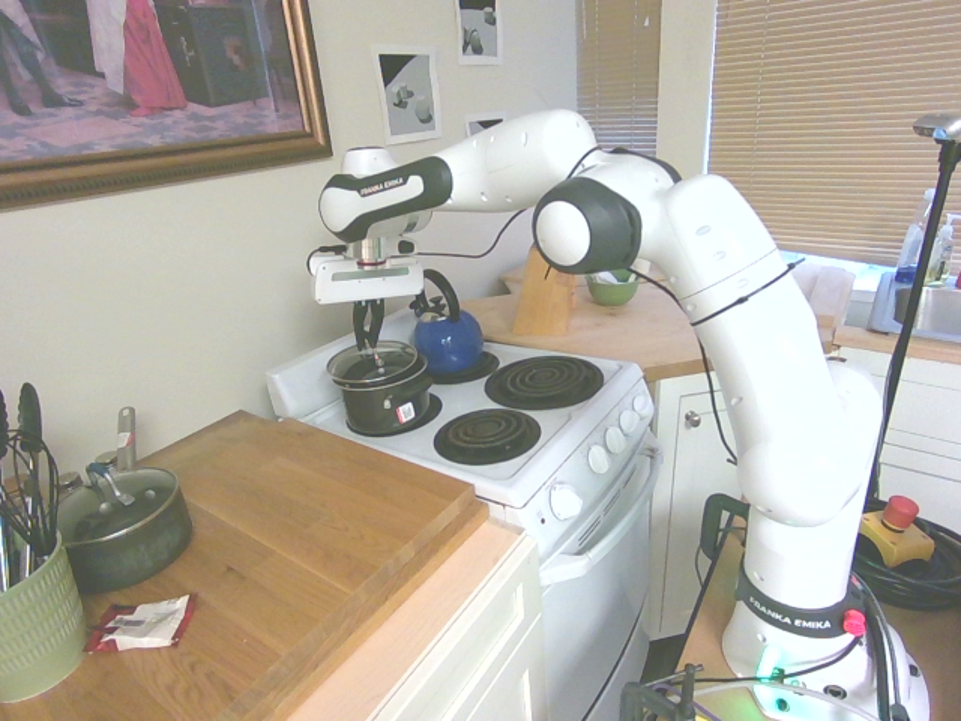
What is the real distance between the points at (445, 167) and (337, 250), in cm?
33.3
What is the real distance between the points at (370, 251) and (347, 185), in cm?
17.2
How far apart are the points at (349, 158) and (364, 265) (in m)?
0.173
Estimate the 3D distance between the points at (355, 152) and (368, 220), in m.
0.177
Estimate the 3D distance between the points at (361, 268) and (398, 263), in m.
0.068
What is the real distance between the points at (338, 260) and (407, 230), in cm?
14.7
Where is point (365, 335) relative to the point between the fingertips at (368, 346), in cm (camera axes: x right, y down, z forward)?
-0.1, -1.8, -2.3
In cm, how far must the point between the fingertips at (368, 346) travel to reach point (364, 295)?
10.7
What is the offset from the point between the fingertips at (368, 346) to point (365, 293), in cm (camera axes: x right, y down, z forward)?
0.6, -9.0, -6.0
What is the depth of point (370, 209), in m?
0.828
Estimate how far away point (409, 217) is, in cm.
91.8
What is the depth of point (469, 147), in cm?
74.9
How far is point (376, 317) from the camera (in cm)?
108.6
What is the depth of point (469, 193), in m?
0.760
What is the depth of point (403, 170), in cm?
78.0
